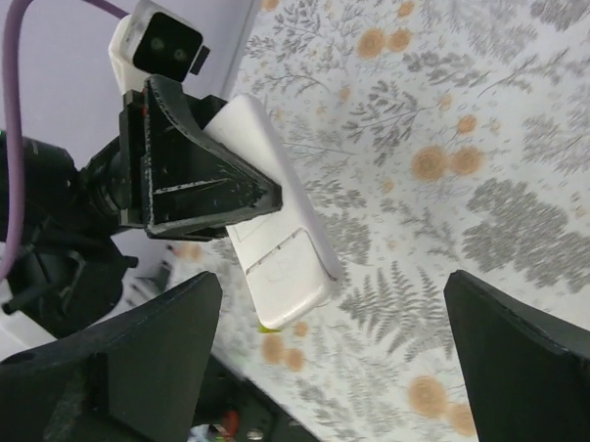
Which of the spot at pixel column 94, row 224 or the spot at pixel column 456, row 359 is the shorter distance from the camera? The spot at pixel column 94, row 224
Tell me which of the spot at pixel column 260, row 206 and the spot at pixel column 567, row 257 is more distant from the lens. The spot at pixel column 567, row 257
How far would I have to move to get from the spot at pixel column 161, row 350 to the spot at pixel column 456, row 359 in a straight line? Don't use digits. Thirty-six centimetres
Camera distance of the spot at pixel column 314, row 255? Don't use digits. Twenty-one centimetres
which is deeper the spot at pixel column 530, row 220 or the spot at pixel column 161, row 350 The spot at pixel column 530, row 220
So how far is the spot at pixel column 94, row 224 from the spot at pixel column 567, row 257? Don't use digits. Thirty-eight centimetres
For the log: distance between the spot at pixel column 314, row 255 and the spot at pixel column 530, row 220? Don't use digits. Twenty-six centimetres
